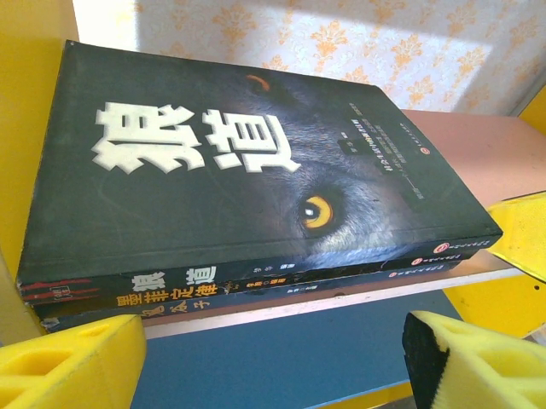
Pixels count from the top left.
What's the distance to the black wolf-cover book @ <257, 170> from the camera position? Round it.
About 16 centimeters.

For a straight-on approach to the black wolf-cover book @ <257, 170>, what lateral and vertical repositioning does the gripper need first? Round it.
1 centimeter to the left; 2 centimeters up.

